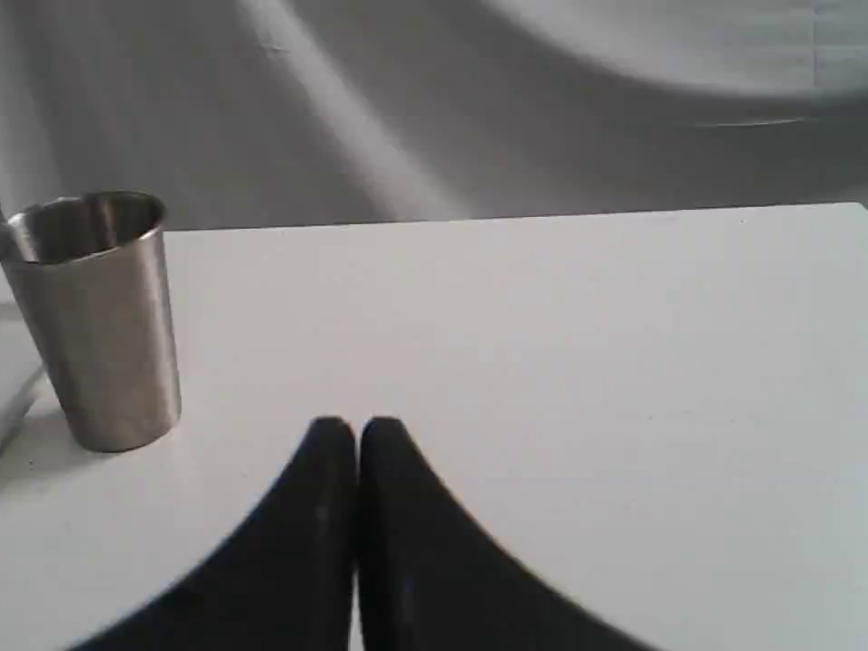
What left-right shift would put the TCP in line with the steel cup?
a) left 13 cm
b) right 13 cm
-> a
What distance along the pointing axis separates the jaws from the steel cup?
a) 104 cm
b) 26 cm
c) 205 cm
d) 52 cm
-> b
